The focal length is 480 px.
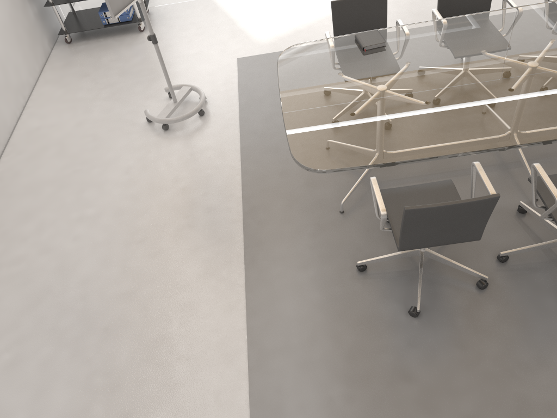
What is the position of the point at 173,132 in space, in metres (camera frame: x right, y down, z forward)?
(-0.89, -0.65, 4.09)

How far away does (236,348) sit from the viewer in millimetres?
2672

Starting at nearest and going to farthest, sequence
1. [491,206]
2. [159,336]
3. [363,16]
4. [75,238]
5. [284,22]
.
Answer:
[491,206] → [159,336] → [75,238] → [363,16] → [284,22]

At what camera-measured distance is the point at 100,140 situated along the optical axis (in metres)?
4.14

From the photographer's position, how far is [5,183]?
392 centimetres

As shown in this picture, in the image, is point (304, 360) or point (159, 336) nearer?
point (304, 360)

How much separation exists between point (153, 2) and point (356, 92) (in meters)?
3.93

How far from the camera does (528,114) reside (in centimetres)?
257

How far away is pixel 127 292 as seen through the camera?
3.03m

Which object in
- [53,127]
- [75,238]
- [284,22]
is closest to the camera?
[75,238]

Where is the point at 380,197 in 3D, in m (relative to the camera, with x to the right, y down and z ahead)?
(0.51, -0.06, 2.41)

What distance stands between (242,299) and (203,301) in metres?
0.24

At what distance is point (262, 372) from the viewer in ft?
8.38

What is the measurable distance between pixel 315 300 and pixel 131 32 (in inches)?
162

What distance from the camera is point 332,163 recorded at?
98.9 inches

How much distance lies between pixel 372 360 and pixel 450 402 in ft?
1.36

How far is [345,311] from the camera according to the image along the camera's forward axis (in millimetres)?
2732

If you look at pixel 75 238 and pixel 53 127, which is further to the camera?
pixel 53 127

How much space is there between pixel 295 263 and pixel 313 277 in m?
0.16

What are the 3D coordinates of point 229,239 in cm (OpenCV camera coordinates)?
(-33, 20, 321)

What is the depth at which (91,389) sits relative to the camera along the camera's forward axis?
8.60 feet

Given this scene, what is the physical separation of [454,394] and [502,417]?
0.22 metres

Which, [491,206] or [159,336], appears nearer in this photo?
[491,206]
